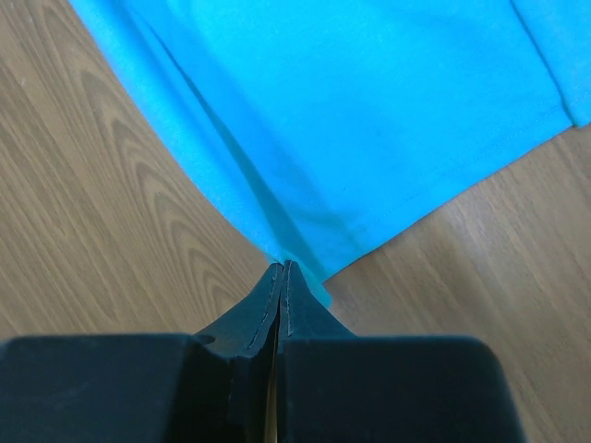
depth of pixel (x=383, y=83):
7 inches
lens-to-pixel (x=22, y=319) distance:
10 inches
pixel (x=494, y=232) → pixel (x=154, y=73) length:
8 inches
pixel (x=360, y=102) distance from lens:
7 inches
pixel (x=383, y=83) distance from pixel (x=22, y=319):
11 inches
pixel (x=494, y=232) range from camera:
7 inches
